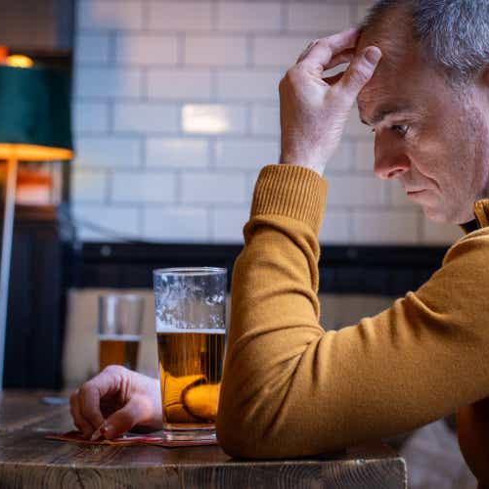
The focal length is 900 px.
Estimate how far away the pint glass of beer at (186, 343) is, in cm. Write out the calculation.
Edge pixels: (190, 267), (190, 440)
Physical size ≈ 19.0 cm
Apparent size = 440 - 267 = 173 px
Distance from the camera = focal length * physical size / apparent size = 900 * 19.0 / 173 = 98.8 cm
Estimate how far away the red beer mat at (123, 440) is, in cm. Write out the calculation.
Edge pixels: (44, 435), (216, 441)
Physical size ≈ 19.0 cm
Apparent size = sqrt((216 - 44)^2 + (441 - 435)^2) = 172 px
Distance from the camera = focal length * physical size / apparent size = 900 * 19.0 / 172 = 99.4 cm
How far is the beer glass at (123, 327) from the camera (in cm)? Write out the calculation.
Edge pixels: (120, 293), (120, 365)
Physical size ≈ 11.3 cm
Apparent size = 365 - 293 = 72 px
Distance from the camera = focal length * physical size / apparent size = 900 * 11.3 / 72 = 141.2 cm
